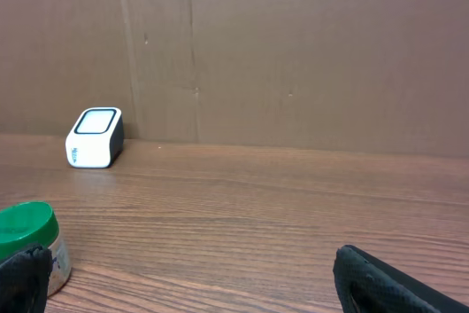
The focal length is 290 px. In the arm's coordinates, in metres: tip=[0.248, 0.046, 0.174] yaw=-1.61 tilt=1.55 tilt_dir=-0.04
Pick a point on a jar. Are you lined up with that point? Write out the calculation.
Jar: at (22, 225)
Going straight down, the gripper lands: below the picture
Error right in the picture ~ -0.177 m
Error up in the picture ~ 0.148 m
Picture right, in the arm's axes = (cos(yaw), sin(yaw)) = (cos(-1.61), sin(-1.61)) = (-0.039, -0.999)
Picture up, in the arm's axes = (-sin(yaw), cos(yaw)) = (0.999, -0.039)
Move = error right * picture right + error up * picture up = -0.177 * (-0.039, -0.999) + 0.148 * (0.999, -0.039) = (0.155, 0.171) m
Goal = tip + move = (0.248, 0.046) + (0.155, 0.171) = (0.403, 0.217) m
Length of the move = sqrt(0.155**2 + 0.171**2) = 0.231 m
Lined up (within 0.02 m)? 0.231 >= 0.02, so no
